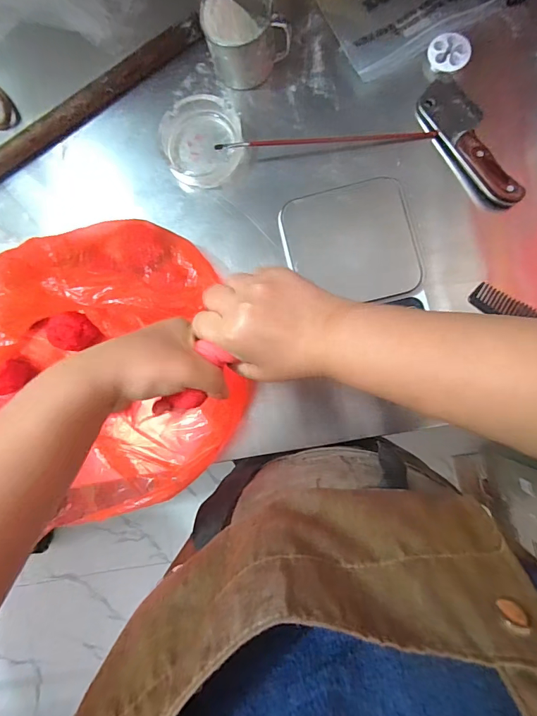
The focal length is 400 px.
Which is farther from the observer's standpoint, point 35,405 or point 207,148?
point 207,148

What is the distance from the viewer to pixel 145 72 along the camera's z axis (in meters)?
0.523

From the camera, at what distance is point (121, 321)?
0.417 m

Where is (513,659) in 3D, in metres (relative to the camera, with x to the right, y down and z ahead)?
(0.083, 0.102, 0.139)

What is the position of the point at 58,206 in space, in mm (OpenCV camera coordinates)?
(-293, -211, 538)

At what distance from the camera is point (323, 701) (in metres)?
0.151

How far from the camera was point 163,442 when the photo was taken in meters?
0.485

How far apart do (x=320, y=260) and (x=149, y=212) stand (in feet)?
0.835

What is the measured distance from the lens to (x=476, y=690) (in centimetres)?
14.5

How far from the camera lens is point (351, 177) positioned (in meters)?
0.489

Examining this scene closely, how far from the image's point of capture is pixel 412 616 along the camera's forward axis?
0.508 ft

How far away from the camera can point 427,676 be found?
0.503ft

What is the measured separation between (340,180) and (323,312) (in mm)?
290

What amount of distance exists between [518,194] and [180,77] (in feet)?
1.490

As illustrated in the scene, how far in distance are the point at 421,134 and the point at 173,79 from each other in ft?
1.100

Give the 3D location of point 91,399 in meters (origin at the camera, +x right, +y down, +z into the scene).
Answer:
(-0.114, 0.027, 0.255)

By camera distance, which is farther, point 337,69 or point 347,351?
point 337,69

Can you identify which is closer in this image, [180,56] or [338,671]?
[338,671]

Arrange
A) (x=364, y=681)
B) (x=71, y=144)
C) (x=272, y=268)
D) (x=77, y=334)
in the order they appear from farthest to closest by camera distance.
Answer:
(x=71, y=144) → (x=77, y=334) → (x=272, y=268) → (x=364, y=681)

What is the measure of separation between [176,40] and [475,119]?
1.310ft

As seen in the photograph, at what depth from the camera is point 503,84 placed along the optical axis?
2.407ft

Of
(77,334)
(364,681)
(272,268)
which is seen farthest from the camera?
(77,334)

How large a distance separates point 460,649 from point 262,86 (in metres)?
0.603
